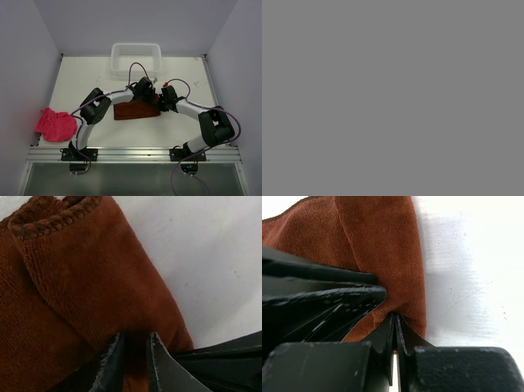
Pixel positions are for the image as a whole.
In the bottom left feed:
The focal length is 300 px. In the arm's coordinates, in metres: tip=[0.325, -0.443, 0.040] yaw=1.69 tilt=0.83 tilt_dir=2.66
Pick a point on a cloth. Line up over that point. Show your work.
Cloth: pixel (56, 291)
Spot straight below the gripper: (135, 334)
Gap right in the image ≈ -0.036 m
Gap up in the image ≈ 0.025 m
Image right, in the arm's axes = (cos(yaw), sin(yaw)) = (cos(1.69), sin(1.69)) = (-0.119, 0.993)
Image up, in the arm's axes = (-sin(yaw), cos(yaw)) = (-0.993, -0.119)
Move = gap right × image right + gap up × image up = -0.036 × (-0.119, 0.993) + 0.025 × (-0.993, -0.119) = (-0.021, -0.039) m
Target = tip + move = (0.325, -0.443) + (-0.021, -0.039) = (0.304, -0.482) m
Length of the move = √((-0.021)² + (-0.039)²) = 0.044 m
Lined up to begin with (within 0.02 m)? 0.044 ≥ 0.02, so no
